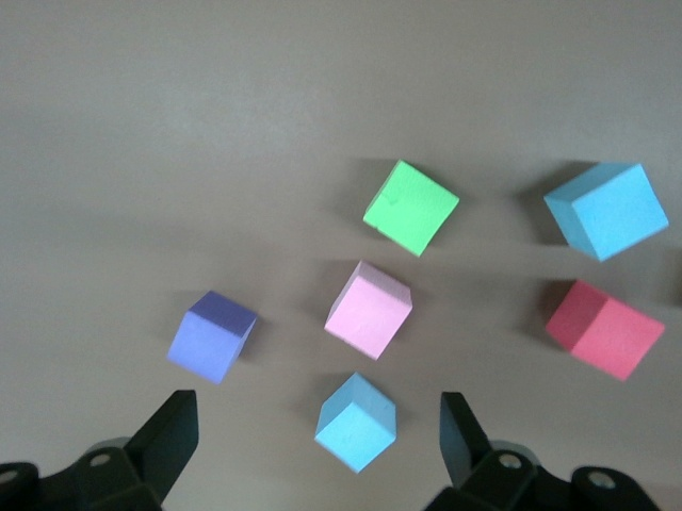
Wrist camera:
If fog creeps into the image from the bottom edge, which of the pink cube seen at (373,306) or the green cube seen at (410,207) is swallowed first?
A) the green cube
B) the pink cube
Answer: B
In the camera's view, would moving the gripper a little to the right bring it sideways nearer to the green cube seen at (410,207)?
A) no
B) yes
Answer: B
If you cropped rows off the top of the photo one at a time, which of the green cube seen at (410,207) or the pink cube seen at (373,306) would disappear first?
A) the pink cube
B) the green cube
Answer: B
